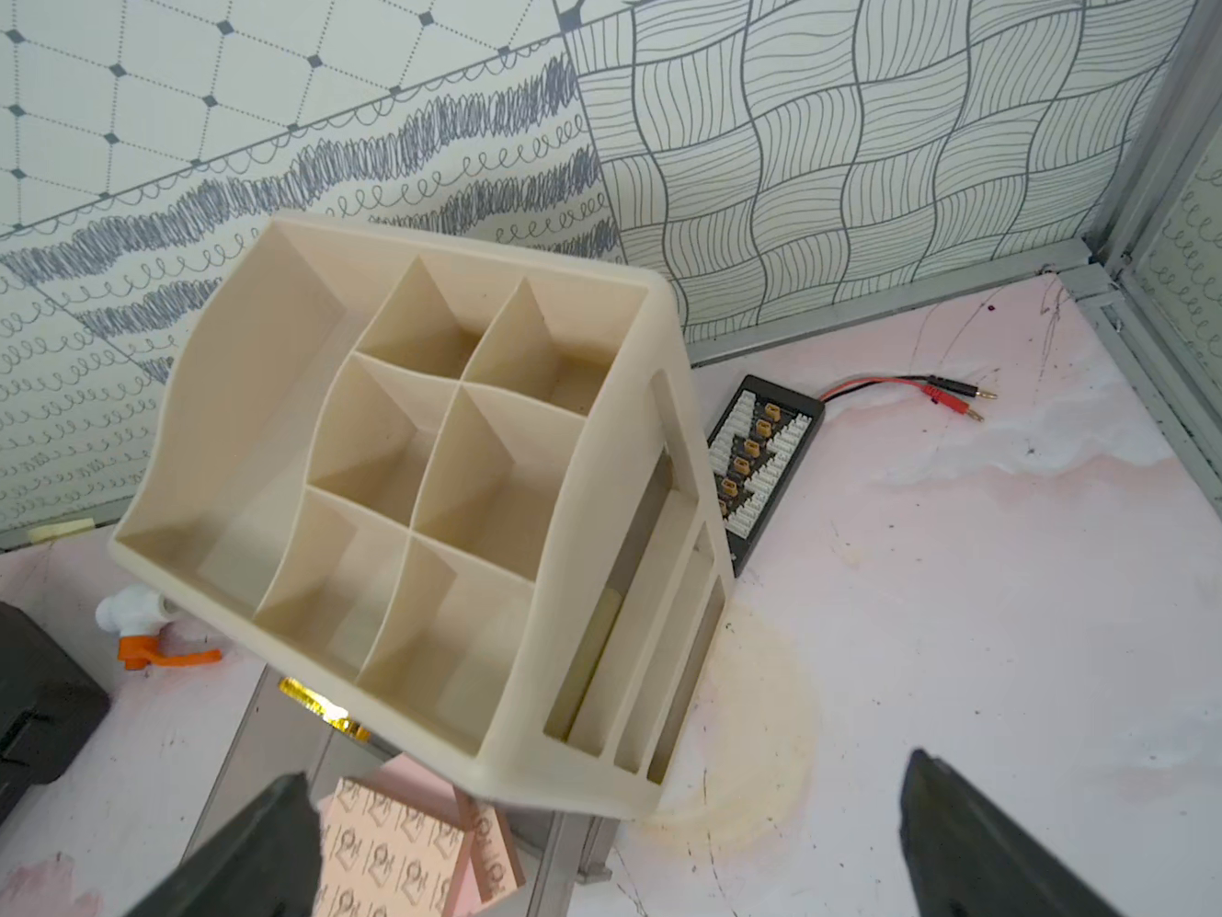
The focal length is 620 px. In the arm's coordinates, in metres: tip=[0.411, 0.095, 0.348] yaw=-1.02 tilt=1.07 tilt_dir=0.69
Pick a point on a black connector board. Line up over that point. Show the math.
Black connector board: at (761, 454)
Spot straight below the gripper: (745, 875)
Gap right in the picture ≈ 0.043 m
Gap up in the picture ≈ 0.251 m
Picture right, in the arm's axes = (cos(yaw), sin(yaw)) = (cos(-1.02), sin(-1.02)) = (0.523, -0.852)
Picture up, in the arm's axes = (-sin(yaw), cos(yaw)) = (0.852, 0.523)
Move = gap right × picture right + gap up × picture up = 0.043 × (0.523, -0.852) + 0.251 × (0.852, 0.523) = (0.236, 0.095) m
New position = tip + move = (0.411, 0.095) + (0.236, 0.095) = (0.647, 0.190) m
Length of the move = √(0.236² + 0.095²) = 0.254 m
Lined up already (within 0.02 m)? 0.254 ≥ 0.02, so no
